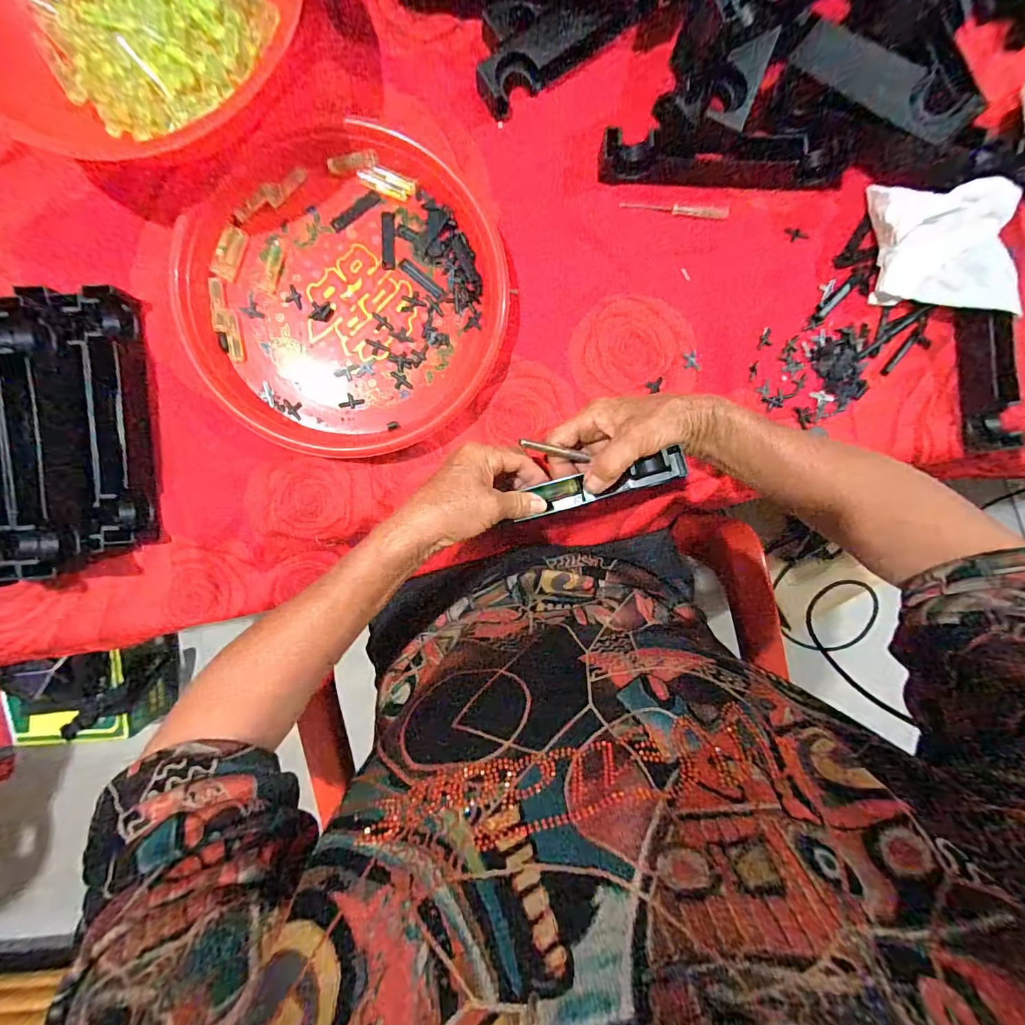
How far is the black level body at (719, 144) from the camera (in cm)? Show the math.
Edge pixels: (601, 142), (848, 152)
Physical span parallel to the image plane ≈ 19.7 cm
Span in pixels = √((848 − 601)² + (152 − 142)²) = 247 px
Focal length ≈ 460 px
Depth = focal length × physical span / span in pixels = 460 × 19.7 / 247 = 36.7 cm
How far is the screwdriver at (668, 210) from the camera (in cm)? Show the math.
Edge pixels: (619, 207), (729, 213)
Physical span parallel to the image plane ≈ 9.2 cm
Span in pixels = √((729 − 619)² + (213 − 207)²) = 110 px
Depth = focal length × physical span / span in pixels = 460 × 9.2 / 110 = 38.5 cm
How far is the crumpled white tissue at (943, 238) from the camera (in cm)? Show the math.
Edge pixels: (866, 198), (1021, 198)
Physical span parallel to the image plane ≈ 12.4 cm
Span in pixels = 1021 − 866 = 155 px
Depth = focal length × physical span / span in pixels = 460 × 12.4 / 155 = 36.8 cm
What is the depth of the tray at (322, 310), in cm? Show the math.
Edge pixels: (173, 288), (513, 288)
Physical span parallel to the image plane ≈ 27.1 cm
Span in pixels = 513 − 173 = 340 px
Depth = focal length × physical span / span in pixels = 460 × 27.1 / 340 = 36.7 cm
